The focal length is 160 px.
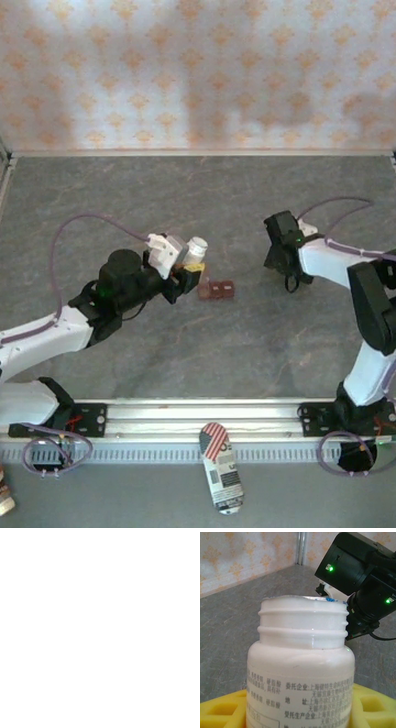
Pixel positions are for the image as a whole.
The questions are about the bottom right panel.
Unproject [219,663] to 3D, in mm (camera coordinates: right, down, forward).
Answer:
(-155, 66, 311)

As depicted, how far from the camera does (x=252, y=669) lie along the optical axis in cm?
6.1

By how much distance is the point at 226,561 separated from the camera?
1.755 feet

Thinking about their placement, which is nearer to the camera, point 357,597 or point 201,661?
point 357,597

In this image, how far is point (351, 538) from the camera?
18.4 centimetres

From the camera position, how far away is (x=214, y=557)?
19.56 inches

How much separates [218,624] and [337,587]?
0.310 m

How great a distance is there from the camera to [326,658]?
5.4 cm

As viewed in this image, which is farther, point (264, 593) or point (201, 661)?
point (264, 593)

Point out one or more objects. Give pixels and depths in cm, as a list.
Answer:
- bottle [300, 667]: 5.2 cm

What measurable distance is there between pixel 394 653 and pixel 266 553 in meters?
0.576

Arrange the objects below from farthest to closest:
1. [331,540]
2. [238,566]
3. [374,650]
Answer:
[331,540] > [238,566] > [374,650]

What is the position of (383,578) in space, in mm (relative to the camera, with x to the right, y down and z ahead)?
(103, -62, 194)

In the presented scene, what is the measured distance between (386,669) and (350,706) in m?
0.318

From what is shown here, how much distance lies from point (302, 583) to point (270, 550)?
0.207m

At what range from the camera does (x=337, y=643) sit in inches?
2.36

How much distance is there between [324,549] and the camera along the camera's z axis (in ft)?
2.339

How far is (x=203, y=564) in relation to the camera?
480mm
